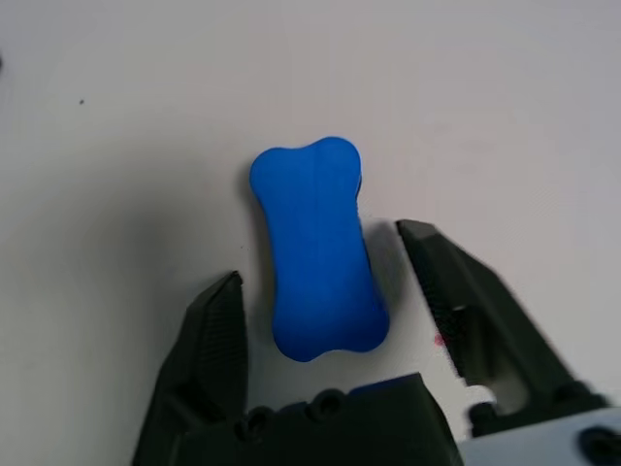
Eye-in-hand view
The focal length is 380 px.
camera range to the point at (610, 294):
0.157 m
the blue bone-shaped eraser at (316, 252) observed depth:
0.125 m
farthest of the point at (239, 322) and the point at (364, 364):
the point at (364, 364)
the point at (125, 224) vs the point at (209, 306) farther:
the point at (125, 224)
